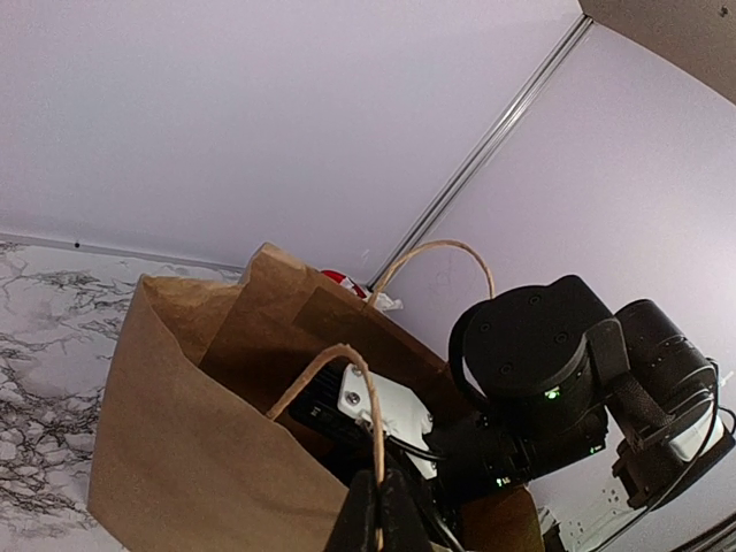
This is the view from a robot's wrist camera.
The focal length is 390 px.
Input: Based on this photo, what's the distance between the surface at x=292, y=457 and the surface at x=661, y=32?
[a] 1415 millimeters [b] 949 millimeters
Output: [b]
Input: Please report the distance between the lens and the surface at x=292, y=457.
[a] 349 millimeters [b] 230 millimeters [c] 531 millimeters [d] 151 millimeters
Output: [d]
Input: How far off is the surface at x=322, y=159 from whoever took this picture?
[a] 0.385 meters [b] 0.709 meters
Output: [b]
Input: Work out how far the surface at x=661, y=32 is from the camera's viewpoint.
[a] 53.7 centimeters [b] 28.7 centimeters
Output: [a]
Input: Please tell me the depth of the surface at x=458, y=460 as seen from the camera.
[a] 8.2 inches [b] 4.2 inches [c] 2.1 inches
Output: [a]
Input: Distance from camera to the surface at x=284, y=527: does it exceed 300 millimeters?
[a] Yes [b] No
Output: [b]
